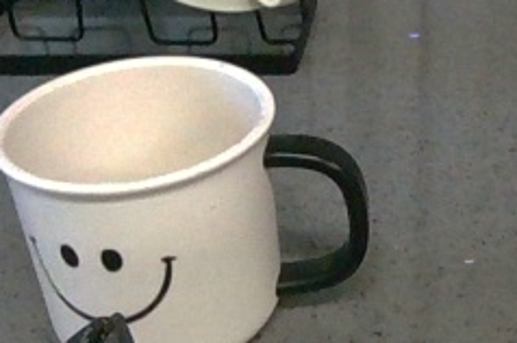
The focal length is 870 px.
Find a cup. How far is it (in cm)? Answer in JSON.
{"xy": [133, 161], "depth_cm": 35.1}
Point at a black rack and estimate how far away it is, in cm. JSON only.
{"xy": [31, 29], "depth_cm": 59.4}
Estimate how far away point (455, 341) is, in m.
0.33
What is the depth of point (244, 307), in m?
0.31
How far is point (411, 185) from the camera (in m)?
0.42
